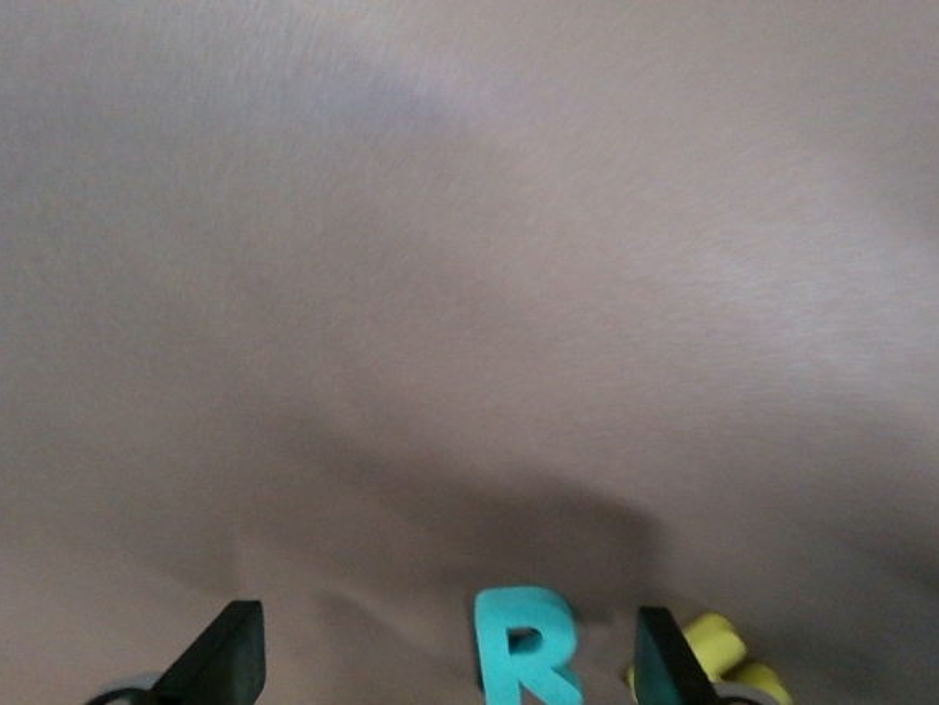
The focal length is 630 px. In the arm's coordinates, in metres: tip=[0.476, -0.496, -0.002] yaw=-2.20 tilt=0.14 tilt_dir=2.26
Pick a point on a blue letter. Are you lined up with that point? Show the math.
Blue letter: pixel (530, 660)
Where the gripper would land: (452, 629)
Gap right in the picture ≈ 0.020 m
Gap up in the picture ≈ -0.005 m
Picture right, in the arm's axes = (cos(yaw), sin(yaw)) = (cos(-2.20), sin(-2.20)) = (-0.589, -0.808)
Picture up, in the arm's axes = (-sin(yaw), cos(yaw)) = (0.808, -0.589)
Move = gap right * picture right + gap up * picture up = 0.020 * (-0.589, -0.808) + (-0.005) * (0.808, -0.589) = (-0.016, -0.013) m
Target = tip + move = (0.476, -0.496) + (-0.016, -0.013) = (0.460, -0.509) m
Length of the move = sqrt((-0.016)^2 + (-0.013)^2) = 0.021 m
Lined up (within 0.02 m)? 0.021 >= 0.02, so no
